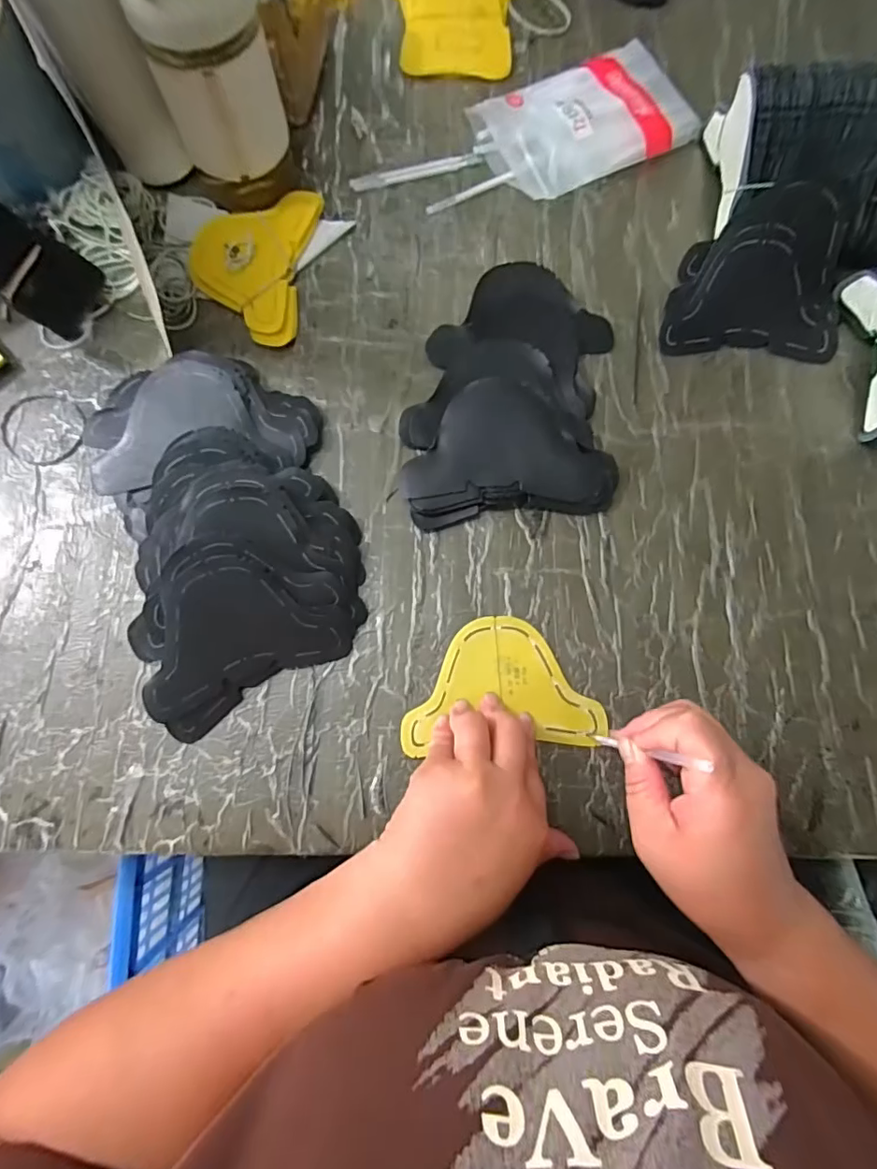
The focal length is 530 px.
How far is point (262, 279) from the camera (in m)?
0.42
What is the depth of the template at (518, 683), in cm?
36.2
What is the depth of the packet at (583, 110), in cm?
45.4
